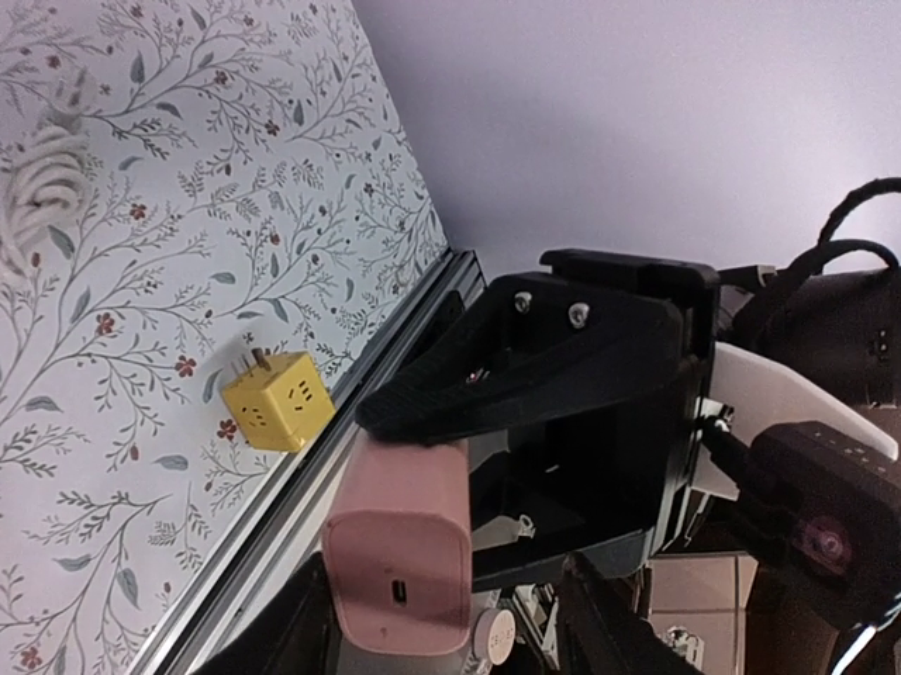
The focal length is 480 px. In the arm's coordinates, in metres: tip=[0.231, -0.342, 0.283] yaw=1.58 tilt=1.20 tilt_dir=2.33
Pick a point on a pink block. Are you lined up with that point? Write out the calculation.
Pink block: at (396, 533)
Spot straight below the gripper: (47, 466)
Gap right in the image ≈ -0.020 m (measured in the arm's xy plane; from this camera angle, the point appears right of the landing spot)
Gap up in the image ≈ 0.013 m (measured in the arm's xy plane; from this camera angle, the point appears below the landing spot)
Image right, in the arm's axes = (cos(yaw), sin(yaw)) = (cos(1.58), sin(1.58)) = (-0.009, 1.000)
Image up, in the arm's axes = (-sin(yaw), cos(yaw)) = (-1.000, -0.009)
Move = gap right × image right + gap up × image up = -0.020 × (-0.009, 1.000) + 0.013 × (-1.000, -0.009) = (-0.013, -0.020) m
New position = tip + move = (0.231, -0.342) + (-0.013, -0.020) = (0.218, -0.362) m
Length of the move = √((-0.013)² + (-0.020)²) = 0.024 m
Lined up (within 0.02 m)? 0.024 ≥ 0.02, so no
